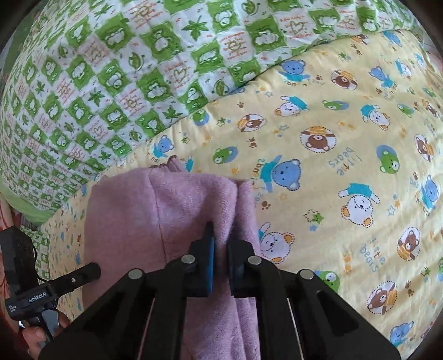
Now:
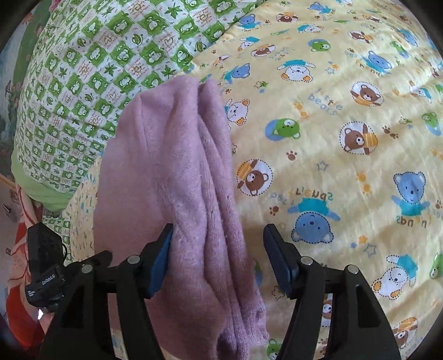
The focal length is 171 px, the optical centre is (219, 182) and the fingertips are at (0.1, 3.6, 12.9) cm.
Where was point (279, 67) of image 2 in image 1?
[341, 193]
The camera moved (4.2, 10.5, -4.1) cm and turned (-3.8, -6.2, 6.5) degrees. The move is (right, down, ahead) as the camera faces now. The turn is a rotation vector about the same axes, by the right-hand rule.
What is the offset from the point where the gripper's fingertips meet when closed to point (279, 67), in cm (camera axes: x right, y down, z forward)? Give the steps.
Match in image 1: (341, 193)
Lens distortion: too large to triangulate
Depth ~ 13.5 cm
Right of the camera ~ 6.1 cm
Down from the camera ~ -11.5 cm
From the fingertips = (right, down, depth) - fingertips = (6.1, -11.5, 13.5) - (0.1, 3.6, 12.9) = (6.0, -15.1, 0.6) cm
Would closing now pinch that exact spot? no
